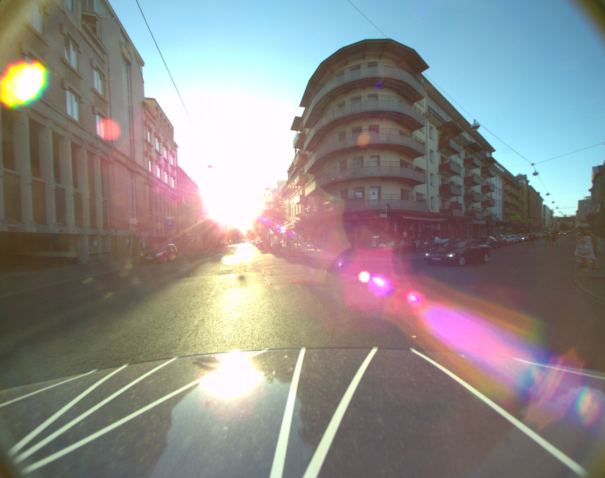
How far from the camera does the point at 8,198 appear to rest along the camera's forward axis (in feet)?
32.2

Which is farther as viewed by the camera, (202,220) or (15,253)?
(202,220)

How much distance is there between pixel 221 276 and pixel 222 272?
1437mm

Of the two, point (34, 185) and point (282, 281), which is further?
point (34, 185)

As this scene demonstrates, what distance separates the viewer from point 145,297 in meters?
6.40

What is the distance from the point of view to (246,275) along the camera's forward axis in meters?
9.89

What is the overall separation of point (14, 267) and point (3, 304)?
33.3 feet

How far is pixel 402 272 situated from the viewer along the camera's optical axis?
10.1 metres

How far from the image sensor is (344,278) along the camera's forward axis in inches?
344

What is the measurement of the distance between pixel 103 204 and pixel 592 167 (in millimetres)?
115344

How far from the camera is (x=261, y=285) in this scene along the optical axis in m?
7.56

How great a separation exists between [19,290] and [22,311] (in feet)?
14.5

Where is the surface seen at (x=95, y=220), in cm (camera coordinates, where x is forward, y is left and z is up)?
(1535, 1505, 153)

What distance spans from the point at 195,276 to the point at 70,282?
18.9 feet

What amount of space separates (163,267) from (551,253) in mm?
31494

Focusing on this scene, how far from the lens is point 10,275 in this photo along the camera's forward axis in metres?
10.8

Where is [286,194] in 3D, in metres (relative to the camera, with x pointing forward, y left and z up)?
(47.69, 3.91, 10.62)

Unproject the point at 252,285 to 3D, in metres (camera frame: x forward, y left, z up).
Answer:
(7.44, 1.80, -1.55)

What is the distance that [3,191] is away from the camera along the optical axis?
375 inches

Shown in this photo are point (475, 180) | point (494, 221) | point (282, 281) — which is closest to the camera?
point (282, 281)

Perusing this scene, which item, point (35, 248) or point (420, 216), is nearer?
point (35, 248)

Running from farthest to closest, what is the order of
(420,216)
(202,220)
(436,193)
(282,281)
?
(202,220), (436,193), (420,216), (282,281)

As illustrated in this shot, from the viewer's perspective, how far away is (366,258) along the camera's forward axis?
1625cm
